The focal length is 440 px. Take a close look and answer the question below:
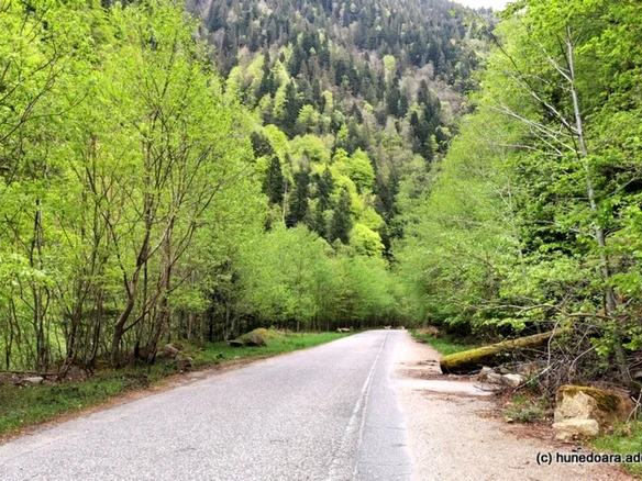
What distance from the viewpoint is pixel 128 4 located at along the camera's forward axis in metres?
14.5

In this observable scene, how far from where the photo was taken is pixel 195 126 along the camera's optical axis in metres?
14.2

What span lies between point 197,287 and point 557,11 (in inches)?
663

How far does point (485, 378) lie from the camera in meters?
13.3

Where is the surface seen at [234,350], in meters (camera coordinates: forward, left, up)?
(23.85, 4.67, -6.00)

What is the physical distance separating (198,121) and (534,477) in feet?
43.1

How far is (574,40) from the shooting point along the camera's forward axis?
10.7 meters

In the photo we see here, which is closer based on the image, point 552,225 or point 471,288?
point 552,225

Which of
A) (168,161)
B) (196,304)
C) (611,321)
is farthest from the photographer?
(196,304)

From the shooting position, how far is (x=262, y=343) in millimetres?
26639

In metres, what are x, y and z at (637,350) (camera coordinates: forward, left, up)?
(9.83, -7.21, -2.52)

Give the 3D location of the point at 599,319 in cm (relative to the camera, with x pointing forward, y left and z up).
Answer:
(838, -541, -153)

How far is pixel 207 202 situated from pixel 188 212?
0.83 meters

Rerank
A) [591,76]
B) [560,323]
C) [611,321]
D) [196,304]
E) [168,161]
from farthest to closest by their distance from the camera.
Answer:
[196,304] > [168,161] > [591,76] > [560,323] > [611,321]

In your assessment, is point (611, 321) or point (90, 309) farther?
point (90, 309)

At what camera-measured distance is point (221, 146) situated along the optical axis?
15.7 meters

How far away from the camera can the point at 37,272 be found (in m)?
7.29

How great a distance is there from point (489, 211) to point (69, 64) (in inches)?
524

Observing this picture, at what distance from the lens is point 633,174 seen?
27.0 ft

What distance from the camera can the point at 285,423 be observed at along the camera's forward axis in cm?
807

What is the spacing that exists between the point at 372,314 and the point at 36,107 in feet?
224

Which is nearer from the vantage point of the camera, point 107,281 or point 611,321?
point 611,321

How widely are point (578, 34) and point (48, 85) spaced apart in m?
12.0
